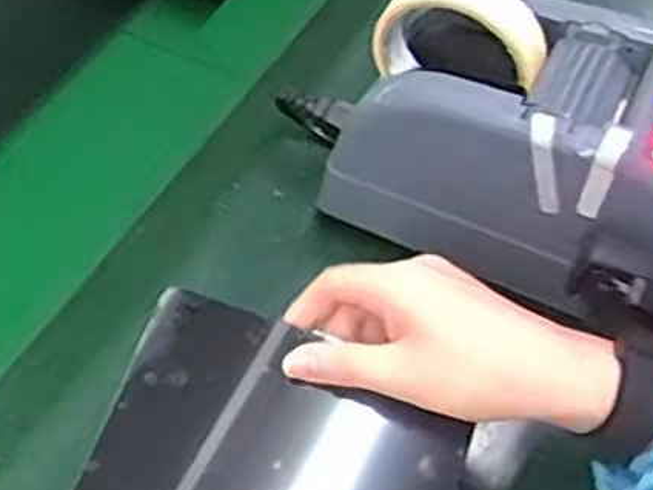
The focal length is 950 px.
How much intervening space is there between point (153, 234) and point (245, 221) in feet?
0.199

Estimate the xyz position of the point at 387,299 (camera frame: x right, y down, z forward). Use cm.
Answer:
(2.7, 2.5, 42.7)

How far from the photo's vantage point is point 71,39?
0.762 m

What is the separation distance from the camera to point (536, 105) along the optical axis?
0.493 meters

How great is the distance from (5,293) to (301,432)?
0.856 feet

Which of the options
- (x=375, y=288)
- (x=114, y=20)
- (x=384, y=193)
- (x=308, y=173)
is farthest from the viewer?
(x=114, y=20)

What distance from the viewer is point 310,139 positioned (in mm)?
655

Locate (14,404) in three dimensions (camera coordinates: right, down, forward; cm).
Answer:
(-18.1, 9.3, 54.1)

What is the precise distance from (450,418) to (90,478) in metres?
0.169

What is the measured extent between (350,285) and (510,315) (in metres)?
0.074

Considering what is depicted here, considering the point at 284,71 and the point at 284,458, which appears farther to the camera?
the point at 284,71

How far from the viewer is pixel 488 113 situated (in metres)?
0.484

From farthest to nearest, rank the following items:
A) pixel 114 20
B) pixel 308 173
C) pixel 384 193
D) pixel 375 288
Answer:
pixel 114 20 > pixel 308 173 > pixel 384 193 > pixel 375 288

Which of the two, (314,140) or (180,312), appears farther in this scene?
(314,140)

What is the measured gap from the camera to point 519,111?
0.482 m

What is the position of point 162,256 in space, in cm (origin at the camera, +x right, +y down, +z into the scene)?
(-10.5, 0.7, 60.4)

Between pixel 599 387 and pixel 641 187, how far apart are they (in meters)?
0.111

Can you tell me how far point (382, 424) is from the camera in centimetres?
44.0

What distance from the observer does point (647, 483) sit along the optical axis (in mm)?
421

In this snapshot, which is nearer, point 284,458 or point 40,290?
point 284,458

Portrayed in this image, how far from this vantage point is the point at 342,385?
0.443 m

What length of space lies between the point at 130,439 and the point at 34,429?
0.386 feet

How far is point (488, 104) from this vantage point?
486 mm
